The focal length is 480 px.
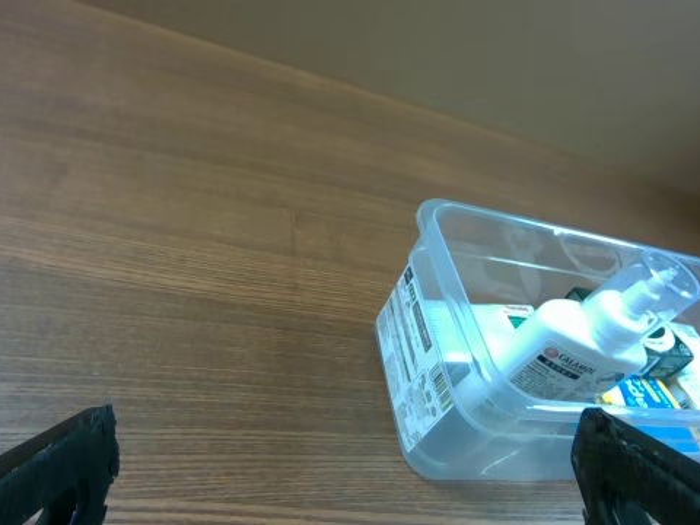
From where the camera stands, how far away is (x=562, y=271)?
330mm

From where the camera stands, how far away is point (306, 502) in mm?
227

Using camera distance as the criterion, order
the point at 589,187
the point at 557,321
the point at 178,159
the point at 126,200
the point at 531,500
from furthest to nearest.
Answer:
the point at 589,187, the point at 178,159, the point at 126,200, the point at 531,500, the point at 557,321

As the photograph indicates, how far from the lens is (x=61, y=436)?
3.07 inches

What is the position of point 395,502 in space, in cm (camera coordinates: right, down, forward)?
(2.4, 12.4, 24.3)

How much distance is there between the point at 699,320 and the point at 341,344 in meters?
0.309

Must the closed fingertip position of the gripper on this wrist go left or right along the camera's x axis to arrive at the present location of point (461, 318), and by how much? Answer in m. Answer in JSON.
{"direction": "right", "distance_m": 0.051}

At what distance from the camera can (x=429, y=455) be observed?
9.57 inches

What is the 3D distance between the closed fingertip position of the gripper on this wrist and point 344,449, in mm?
171

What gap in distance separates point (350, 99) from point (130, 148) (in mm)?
287

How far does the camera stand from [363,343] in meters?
0.311

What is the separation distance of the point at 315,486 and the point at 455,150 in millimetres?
446

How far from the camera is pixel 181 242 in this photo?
31.6cm

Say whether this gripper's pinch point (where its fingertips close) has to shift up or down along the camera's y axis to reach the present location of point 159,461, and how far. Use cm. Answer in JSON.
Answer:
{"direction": "down", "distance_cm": 5.8}

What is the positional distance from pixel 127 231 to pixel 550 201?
0.468 metres

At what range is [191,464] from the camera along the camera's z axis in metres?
0.220

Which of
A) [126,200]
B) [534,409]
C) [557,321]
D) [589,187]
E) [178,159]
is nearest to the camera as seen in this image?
[534,409]

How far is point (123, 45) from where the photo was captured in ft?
1.544

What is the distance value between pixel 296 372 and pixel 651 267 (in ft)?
0.625

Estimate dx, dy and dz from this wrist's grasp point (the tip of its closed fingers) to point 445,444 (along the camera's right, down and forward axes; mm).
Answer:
(48, 55, 137)

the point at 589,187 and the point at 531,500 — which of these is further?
the point at 589,187

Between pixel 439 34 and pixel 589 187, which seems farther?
pixel 589 187

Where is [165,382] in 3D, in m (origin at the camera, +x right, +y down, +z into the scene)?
(-0.095, 0.062, 0.244)

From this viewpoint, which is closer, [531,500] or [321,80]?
[531,500]

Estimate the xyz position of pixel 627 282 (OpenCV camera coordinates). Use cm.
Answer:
(13.1, 0.9, 22.2)

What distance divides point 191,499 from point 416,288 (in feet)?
0.495

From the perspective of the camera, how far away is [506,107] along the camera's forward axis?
25.52 inches
